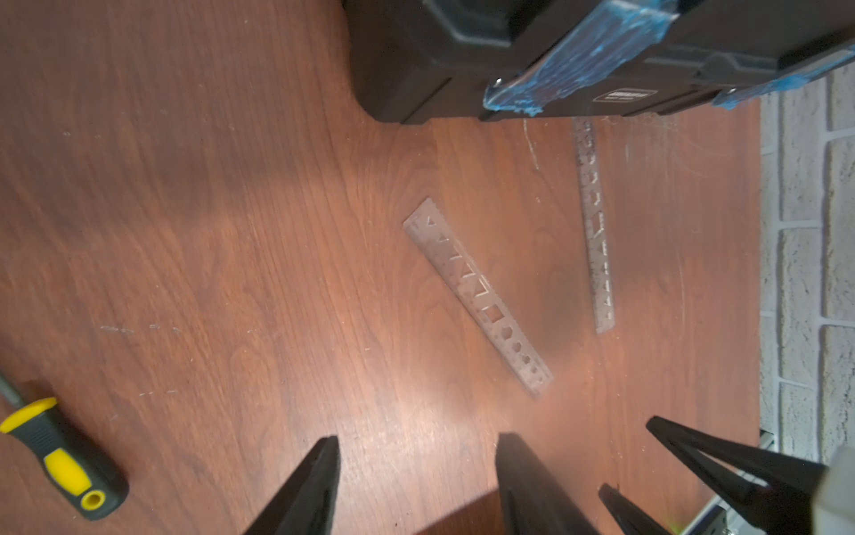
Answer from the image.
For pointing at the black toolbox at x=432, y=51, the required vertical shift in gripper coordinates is up.
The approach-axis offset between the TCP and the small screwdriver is 0.026 meters.
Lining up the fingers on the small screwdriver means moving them 0.166 meters left and 0.058 meters down.
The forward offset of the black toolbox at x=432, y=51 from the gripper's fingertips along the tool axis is 0.078 meters.
